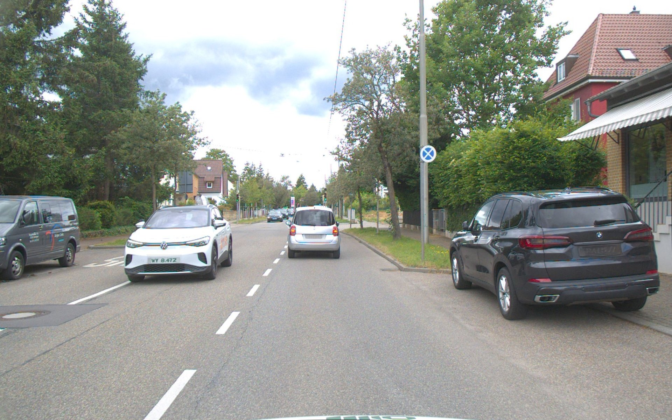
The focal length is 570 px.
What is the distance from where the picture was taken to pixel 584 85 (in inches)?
1199

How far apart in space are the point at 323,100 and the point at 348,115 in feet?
10.2

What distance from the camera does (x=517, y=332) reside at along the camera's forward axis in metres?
7.29

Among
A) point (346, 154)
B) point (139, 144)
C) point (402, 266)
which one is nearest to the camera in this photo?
point (402, 266)

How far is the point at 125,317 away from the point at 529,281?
5.80 metres

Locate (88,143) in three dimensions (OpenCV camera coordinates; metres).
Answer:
(-15.34, -3.63, 34.23)

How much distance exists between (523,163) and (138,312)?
40.1ft

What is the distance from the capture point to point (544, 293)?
23.8ft

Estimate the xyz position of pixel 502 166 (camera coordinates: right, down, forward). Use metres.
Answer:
(4.99, -1.20, 17.53)

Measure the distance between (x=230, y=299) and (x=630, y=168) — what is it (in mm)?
13903

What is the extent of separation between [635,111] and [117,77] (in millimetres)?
31762

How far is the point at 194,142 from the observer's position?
34.1m

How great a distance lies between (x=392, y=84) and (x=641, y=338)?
18687mm

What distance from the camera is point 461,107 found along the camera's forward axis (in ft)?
107

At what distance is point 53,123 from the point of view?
25.3 metres

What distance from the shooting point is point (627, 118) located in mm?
13281

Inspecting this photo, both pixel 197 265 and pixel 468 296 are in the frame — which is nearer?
pixel 468 296

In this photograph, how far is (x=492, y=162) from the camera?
745 inches

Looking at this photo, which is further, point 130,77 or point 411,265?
point 130,77

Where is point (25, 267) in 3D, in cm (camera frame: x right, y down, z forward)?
(-768, 141, 1371)

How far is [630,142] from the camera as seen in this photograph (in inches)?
714

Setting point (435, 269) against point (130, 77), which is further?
point (130, 77)

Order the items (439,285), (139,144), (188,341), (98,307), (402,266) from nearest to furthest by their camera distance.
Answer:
1. (188,341)
2. (98,307)
3. (439,285)
4. (402,266)
5. (139,144)
